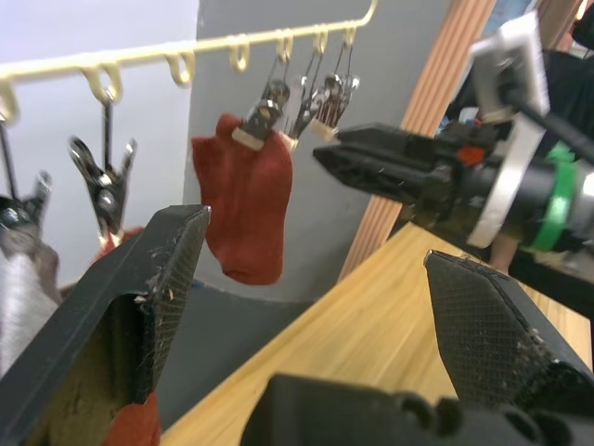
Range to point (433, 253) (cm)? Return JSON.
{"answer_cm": 10.3}

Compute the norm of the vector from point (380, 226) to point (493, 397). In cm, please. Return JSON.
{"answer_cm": 58.5}

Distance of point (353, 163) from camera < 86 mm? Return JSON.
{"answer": false}

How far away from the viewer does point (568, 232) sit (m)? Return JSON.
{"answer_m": 0.176}

